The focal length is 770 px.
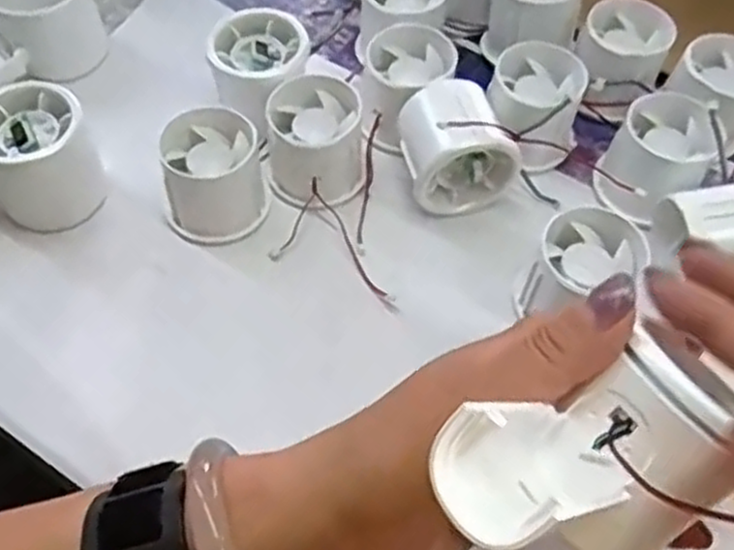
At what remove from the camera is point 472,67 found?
0.503 metres

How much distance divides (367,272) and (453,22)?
0.621 ft

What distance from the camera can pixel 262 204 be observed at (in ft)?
1.393

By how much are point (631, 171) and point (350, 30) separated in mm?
213

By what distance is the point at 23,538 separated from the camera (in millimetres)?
259

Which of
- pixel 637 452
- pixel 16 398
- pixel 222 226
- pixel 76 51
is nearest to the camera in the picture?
pixel 637 452

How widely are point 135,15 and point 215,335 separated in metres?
0.248

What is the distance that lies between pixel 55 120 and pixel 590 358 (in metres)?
0.308

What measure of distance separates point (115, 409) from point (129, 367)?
22 millimetres

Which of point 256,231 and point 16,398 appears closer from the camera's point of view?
point 16,398

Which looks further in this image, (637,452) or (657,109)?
(657,109)

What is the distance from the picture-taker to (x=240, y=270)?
1.357 ft

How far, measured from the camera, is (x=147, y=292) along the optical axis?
405mm

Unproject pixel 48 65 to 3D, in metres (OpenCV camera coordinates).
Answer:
(-0.197, -0.130, 0.475)

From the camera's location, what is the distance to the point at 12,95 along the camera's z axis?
0.399 meters

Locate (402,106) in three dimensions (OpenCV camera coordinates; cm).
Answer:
(1.9, -9.2, 42.3)

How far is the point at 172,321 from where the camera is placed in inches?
15.84

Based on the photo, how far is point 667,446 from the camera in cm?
21.0

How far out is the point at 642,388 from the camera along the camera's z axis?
0.709 feet

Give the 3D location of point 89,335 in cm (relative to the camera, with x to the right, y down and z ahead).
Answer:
(-14.3, 3.1, 39.5)

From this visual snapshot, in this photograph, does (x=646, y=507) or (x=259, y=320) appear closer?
(x=646, y=507)

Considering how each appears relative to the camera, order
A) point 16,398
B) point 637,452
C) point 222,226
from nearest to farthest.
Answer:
point 637,452 → point 16,398 → point 222,226

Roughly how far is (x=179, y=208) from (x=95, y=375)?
9.7 centimetres
